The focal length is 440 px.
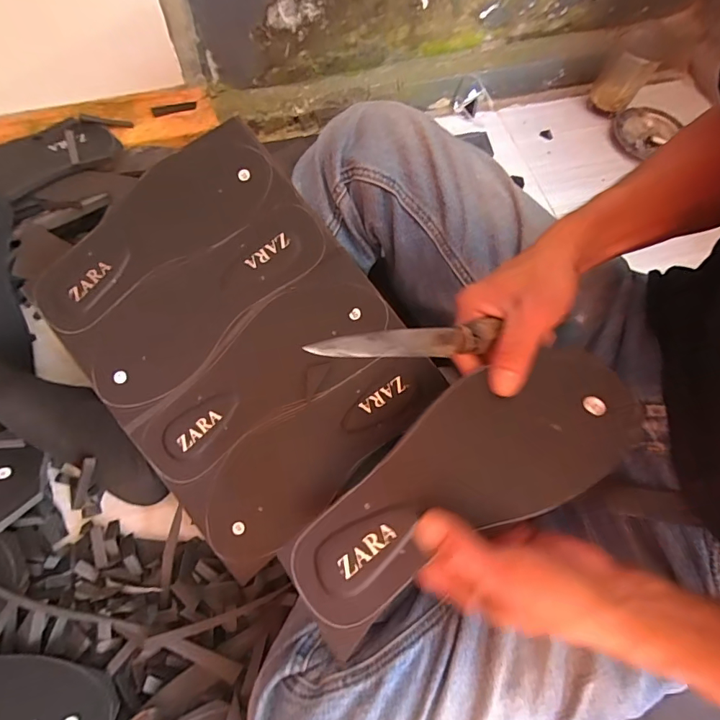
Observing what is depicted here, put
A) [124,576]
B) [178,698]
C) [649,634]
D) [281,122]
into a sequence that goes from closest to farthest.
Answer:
[649,634]
[178,698]
[124,576]
[281,122]

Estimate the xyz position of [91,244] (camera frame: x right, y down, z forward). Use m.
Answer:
(-0.254, -0.110, 0.415)

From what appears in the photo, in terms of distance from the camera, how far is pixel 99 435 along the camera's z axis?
405 millimetres

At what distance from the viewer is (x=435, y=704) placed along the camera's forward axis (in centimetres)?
28.0

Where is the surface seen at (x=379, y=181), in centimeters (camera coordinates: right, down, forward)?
(1.8, -15.9, 38.9)

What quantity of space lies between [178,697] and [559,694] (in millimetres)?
292

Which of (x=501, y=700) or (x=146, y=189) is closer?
(x=501, y=700)

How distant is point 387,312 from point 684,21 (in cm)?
80.6

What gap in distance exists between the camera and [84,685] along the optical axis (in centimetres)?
34.6

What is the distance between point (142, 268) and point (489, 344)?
0.32m

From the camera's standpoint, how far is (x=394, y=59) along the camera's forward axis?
25.50 inches

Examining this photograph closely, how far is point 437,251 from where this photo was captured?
16.23 inches

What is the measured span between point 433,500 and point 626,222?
24.2 centimetres

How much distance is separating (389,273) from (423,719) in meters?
0.36

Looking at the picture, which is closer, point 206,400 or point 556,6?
point 206,400

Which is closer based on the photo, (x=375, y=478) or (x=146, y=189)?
(x=375, y=478)

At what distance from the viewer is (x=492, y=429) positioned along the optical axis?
0.982ft

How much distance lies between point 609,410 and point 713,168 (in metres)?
0.19

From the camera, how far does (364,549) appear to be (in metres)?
0.30

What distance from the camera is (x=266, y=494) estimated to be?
1.304 ft

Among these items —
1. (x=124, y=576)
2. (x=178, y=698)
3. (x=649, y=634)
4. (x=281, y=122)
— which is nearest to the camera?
(x=649, y=634)

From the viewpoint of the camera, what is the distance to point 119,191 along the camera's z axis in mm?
539

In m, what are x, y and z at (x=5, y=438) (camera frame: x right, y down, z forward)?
(-0.345, 0.077, 0.426)
